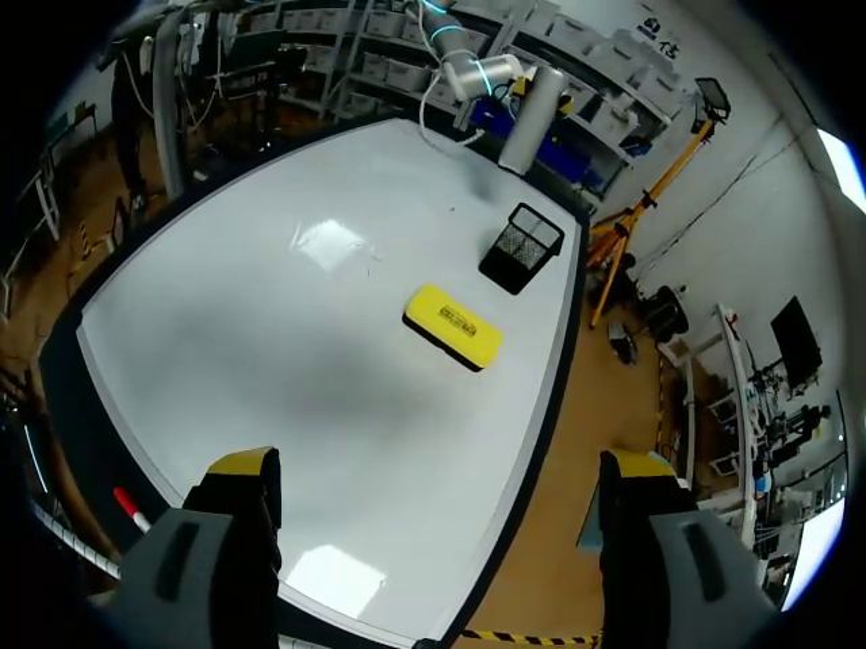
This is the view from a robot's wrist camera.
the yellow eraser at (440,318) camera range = 30.8 cm
